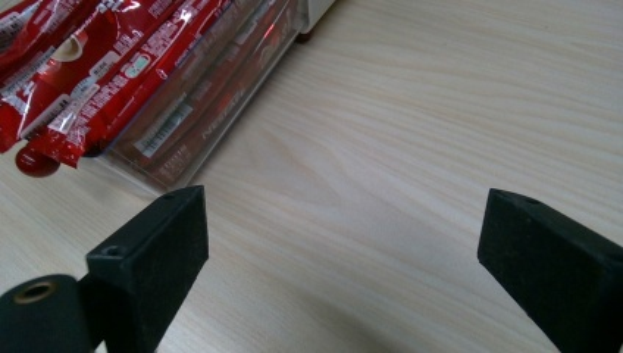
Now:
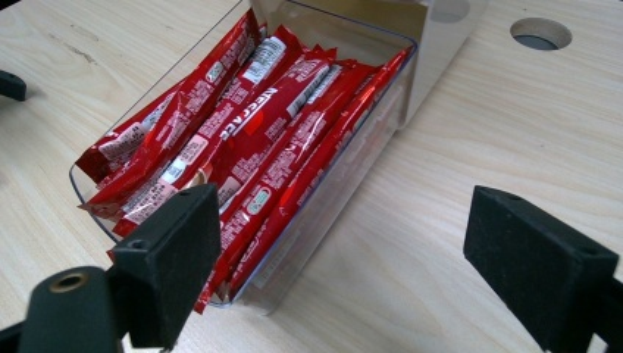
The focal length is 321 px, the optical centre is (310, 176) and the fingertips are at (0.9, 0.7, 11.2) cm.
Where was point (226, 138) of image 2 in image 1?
[103, 11]
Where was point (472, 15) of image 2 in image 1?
out of view
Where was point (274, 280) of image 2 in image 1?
[168, 157]
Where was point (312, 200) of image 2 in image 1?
[193, 65]
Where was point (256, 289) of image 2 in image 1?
[144, 157]
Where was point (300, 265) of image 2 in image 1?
[204, 154]
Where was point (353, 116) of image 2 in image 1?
out of view
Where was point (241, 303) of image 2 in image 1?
[128, 171]
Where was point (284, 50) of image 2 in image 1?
out of view
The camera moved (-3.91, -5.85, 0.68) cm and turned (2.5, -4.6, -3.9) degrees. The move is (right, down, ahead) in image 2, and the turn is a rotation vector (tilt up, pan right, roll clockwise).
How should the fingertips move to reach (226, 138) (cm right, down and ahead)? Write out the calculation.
Match in image 1: (103, 11)
Lens distortion: small
With the camera's turn undone = (103, 11) rotated by (-2.5, 4.6, 3.9) degrees = (152, 23)
Disparity in y = 23 - 138 = -115 px
Pixels from centre = 23 - 176 = -153 px
Depth = (focal length * move down - pixels from centre * move ahead) / disparity = (321 * (-5.85) - (-153) * 0.68) / (-115) = (-1877.85 - (-104.04)) / (-115) = -1773.81 / (-115) = 15.4 cm
Right of the camera = (x - centre x) * depth / focal length = (226 - 310) * 15.4 / 321 = -4.0 cm
Down from the camera = (y - centre y) * depth / focal length = (138 - 176) * 15.4 / 321 = -1.8 cm
From the fingertips = (right, down, depth) - fingertips = (-4.0, -1.8, 15.4) - (0.9, 0.7, 11.2) = (-4.9, -2.5, 4.2) cm
Would the fingertips close on that exact spot? no
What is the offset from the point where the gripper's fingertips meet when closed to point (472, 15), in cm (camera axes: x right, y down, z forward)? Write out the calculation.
Match in image 1: out of view, so can't triangulate
Estimated depth ~ 25.4 cm
Right of the camera ~ 12.9 cm
Down from the camera ~ -12.9 cm
From the fingertips = (right, down, depth) - fingertips = (12.9, -12.9, 25.4) - (0.9, 0.7, 11.2) = (12.0, -13.6, 14.2) cm
Would the fingertips close on that exact spot? no
